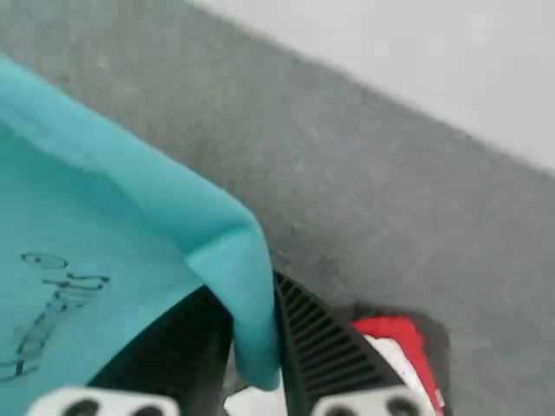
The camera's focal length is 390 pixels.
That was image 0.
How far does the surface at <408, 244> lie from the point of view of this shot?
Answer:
About 17.1 inches
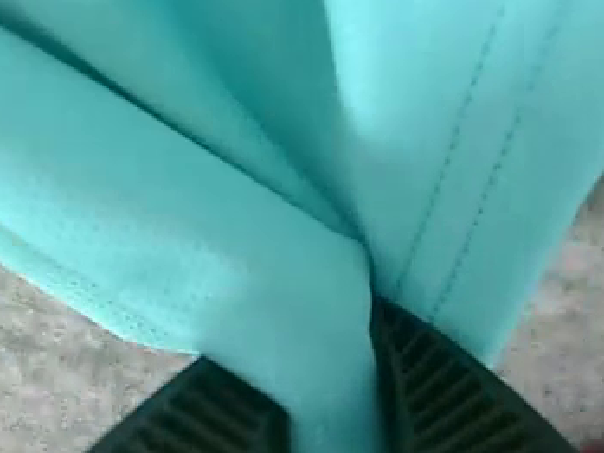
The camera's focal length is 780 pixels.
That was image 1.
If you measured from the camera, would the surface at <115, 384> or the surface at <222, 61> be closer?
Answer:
The surface at <222, 61>
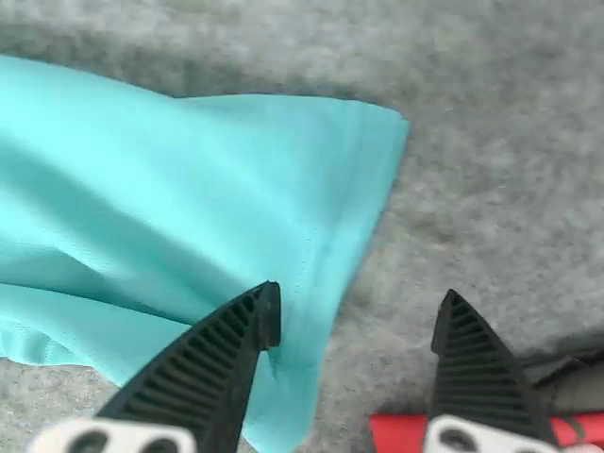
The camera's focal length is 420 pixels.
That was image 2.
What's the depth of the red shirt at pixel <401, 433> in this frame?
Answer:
About 7.5 inches
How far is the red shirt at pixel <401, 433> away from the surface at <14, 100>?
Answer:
About 7.9 inches
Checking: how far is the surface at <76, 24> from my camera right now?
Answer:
About 5.5 inches
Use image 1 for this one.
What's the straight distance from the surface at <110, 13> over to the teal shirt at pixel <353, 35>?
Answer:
About 1.4 inches
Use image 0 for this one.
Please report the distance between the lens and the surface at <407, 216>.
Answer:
About 17.7 inches
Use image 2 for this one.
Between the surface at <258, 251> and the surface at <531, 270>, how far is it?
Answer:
About 4.3 inches
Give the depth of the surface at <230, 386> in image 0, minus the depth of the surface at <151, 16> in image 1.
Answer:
7.8 inches
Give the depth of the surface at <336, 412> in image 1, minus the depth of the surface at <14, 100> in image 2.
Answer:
-1.1 inches
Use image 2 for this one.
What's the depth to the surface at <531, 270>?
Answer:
About 6.8 inches
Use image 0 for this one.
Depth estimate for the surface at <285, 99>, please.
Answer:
About 17.9 inches
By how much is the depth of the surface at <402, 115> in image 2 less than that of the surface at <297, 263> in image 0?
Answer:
9.0 inches
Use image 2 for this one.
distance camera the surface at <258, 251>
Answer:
About 6.3 inches
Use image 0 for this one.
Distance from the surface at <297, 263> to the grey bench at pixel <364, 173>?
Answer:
About 5.6 inches
